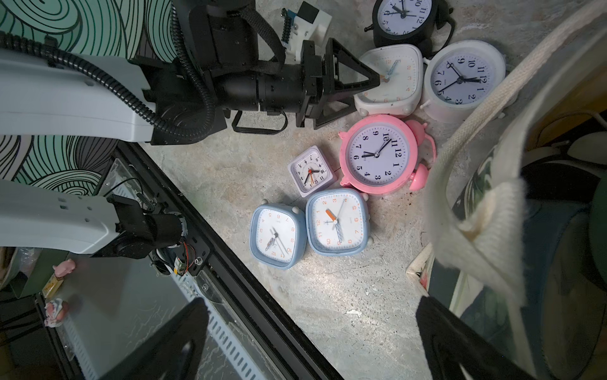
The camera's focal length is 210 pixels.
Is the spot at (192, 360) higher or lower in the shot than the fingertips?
lower

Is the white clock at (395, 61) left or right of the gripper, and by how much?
right 4.8 inches

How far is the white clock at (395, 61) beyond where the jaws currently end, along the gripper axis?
approx. 11.5 inches

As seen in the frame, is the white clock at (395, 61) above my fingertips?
yes

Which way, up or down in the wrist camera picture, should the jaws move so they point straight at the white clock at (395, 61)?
up

